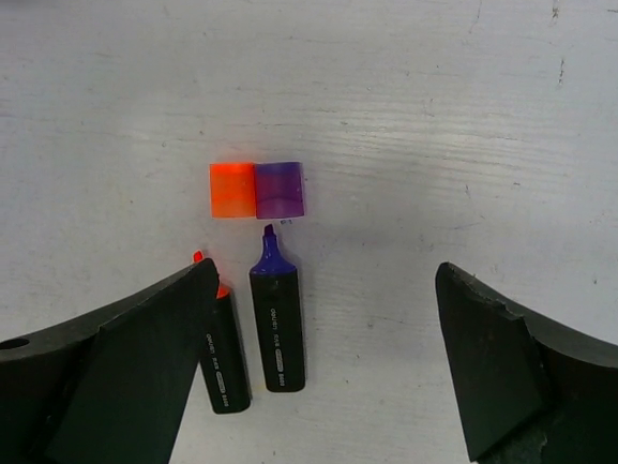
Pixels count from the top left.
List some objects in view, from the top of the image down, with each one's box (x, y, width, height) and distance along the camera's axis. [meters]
1. purple marker cap: [254, 162, 50, 57], 0.228 m
2. orange marker cap: [209, 163, 47, 55], 0.232 m
3. purple highlighter: [250, 225, 55, 167], 0.232 m
4. orange highlighter: [200, 282, 51, 132], 0.247 m

